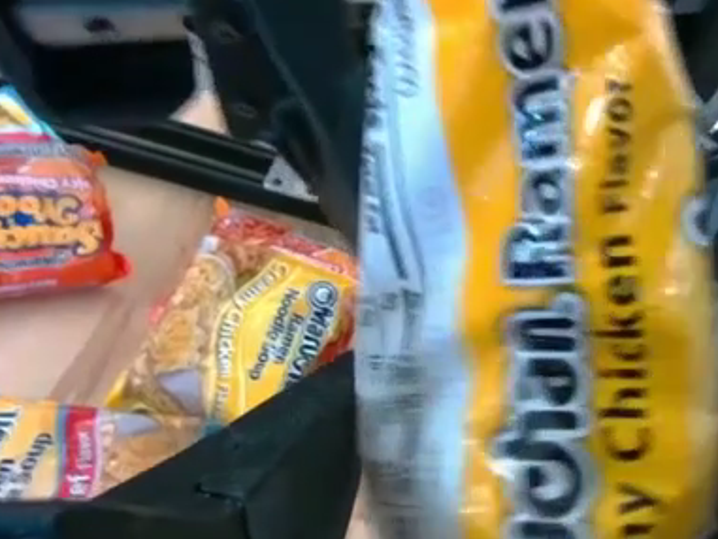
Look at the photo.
* **estimated depth of the point at (293, 81) (cm):** 12.4
* **the point at (577, 44) distance from viewpoint (cm):** 6.5
* **lens-to-point at (223, 213) distance (cm):** 47.1
* **estimated depth of the point at (703, 513) (cm):** 6.6
* **the point at (25, 383) vs the point at (615, 325) closest:** point at (615, 325)
